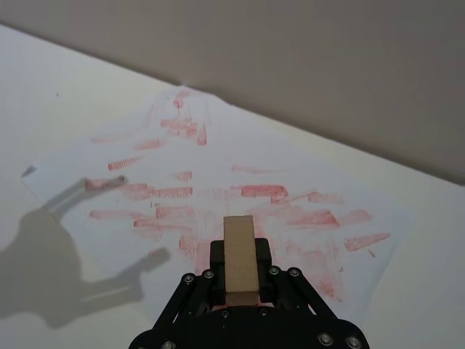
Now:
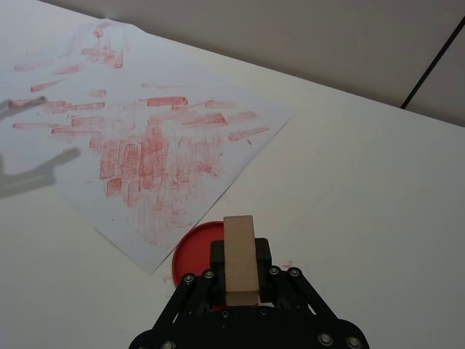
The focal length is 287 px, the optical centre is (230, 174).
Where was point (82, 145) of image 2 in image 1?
[171, 245]
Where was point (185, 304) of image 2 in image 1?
on the gripper
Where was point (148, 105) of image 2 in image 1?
[243, 194]
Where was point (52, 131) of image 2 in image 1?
[135, 224]
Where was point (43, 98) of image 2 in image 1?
[122, 179]
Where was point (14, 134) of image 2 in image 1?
[90, 225]
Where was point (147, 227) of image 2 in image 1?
out of view
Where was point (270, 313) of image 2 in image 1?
on the gripper
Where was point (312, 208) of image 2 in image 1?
out of view
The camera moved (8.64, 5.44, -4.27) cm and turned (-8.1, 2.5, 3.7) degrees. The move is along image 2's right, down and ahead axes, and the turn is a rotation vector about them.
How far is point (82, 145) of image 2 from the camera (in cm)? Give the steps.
In image 1: (171, 245)
Lens distortion: small
With the camera's turn undone = (171, 245) rotated by (8.1, -2.5, -3.7) degrees = (163, 208)
Shift in x = 163 − 82 = 81 px
Pixels from centre = 163 − 230 = -67 px
Depth = (focal length × move right − pixels from centre × move ahead) / shift = (287 × 8.64 − (-67) × (-4.27)) / 81 = (2479.68 − 286.09) / 81 = 2193.59 / 81 = 27.1 cm
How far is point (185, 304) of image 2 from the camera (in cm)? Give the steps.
In image 1: it moves with the camera, so can't triangulate
Estimated depth ≈ 13.2 cm
